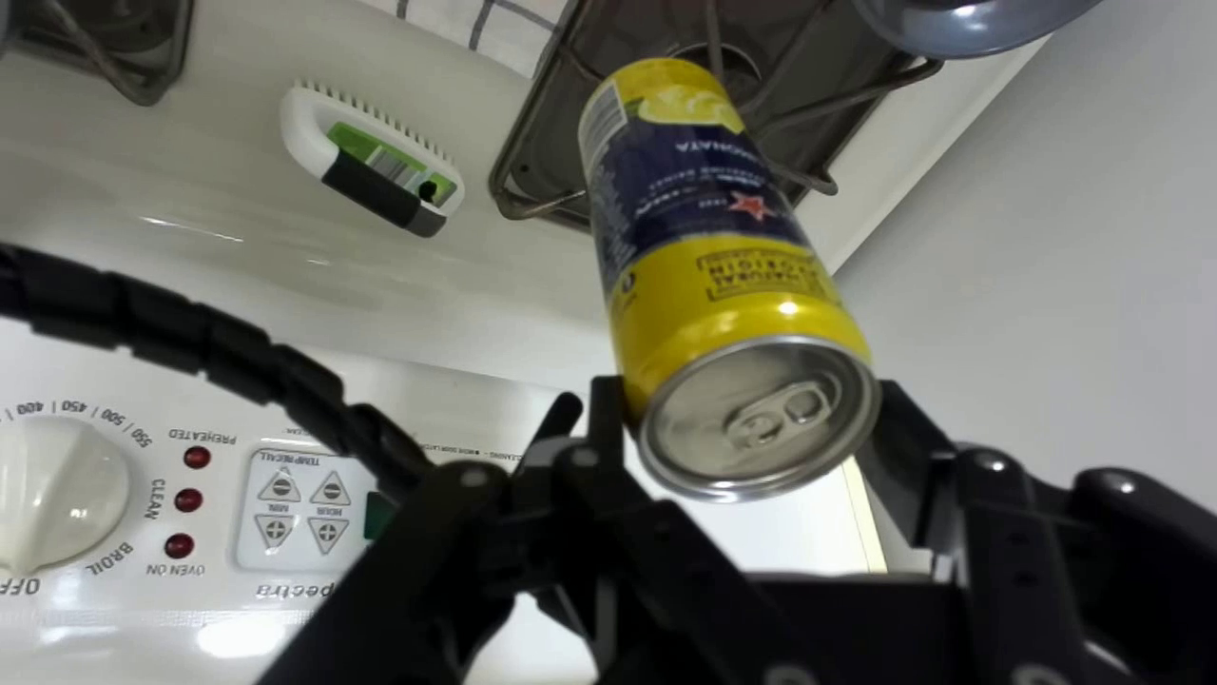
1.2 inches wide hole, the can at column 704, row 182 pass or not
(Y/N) N.
